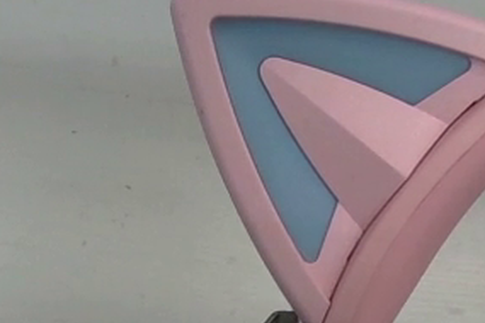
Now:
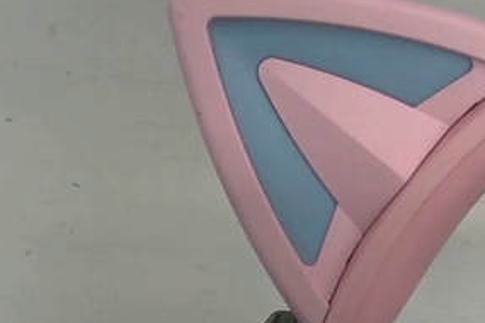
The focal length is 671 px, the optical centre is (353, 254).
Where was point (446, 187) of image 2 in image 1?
moved
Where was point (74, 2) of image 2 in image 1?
[133, 40]
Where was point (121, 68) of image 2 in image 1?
[170, 94]
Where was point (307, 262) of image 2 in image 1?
moved
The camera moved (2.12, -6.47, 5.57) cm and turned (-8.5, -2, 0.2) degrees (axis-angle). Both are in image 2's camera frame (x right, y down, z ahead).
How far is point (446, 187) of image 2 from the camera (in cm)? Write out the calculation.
Same point in image 1: it moved, so can't triangulate
Depth ≈ 9.8 cm
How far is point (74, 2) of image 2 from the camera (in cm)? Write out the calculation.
Same point in image 1: (133, 40)
Lens distortion: small
Without the rotation = (133, 40) rotated by (8.5, 2, -0.2) degrees = (145, -72)
Disparity in y = -72 - 2 = -74 px
Pixels from centre = -72 - 254 = -326 px
Depth = (focal length · move down - pixels from centre · move ahead) / disparity = (671 · (-6.47) - (-326) · 5.57) / (-74) = (-4341.37 - (-1815.82)) / (-74) = -2525.55 / (-74) = 34.1 cm
